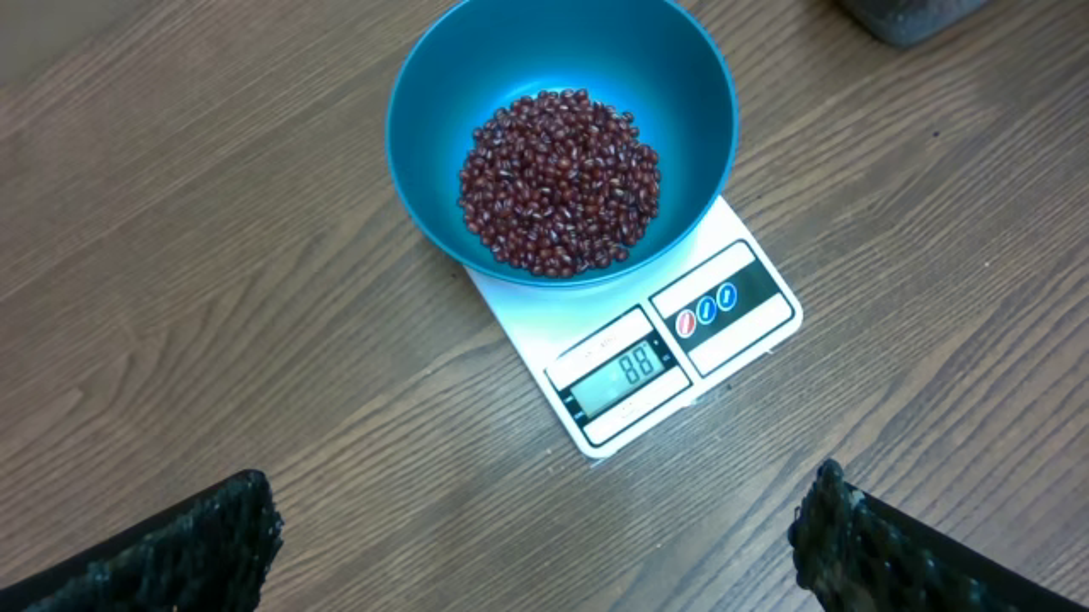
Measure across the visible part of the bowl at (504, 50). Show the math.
Real size ≈ 16.6 cm
Edge pixels: (387, 143), (735, 143)
Apparent size = 735 − 387 = 348 px
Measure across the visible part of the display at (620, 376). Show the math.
Real size ≈ 5.2 cm
Edge pixels: (580, 403), (655, 353)
Apparent size = √((655 − 580)² + (403 − 353)²) = 90 px
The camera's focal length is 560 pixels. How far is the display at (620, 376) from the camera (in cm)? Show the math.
Distance from the camera = focal length × real size ÷ apparent size = 560 × 5.2 ÷ 90 = 32.4 cm
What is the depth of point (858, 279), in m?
0.34
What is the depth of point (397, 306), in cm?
35.4
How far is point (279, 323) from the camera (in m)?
0.36
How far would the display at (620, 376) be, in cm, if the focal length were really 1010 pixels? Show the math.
Distance from the camera = focal length × real size ÷ apparent size = 1010 × 5.2 ÷ 90 = 58.4 cm
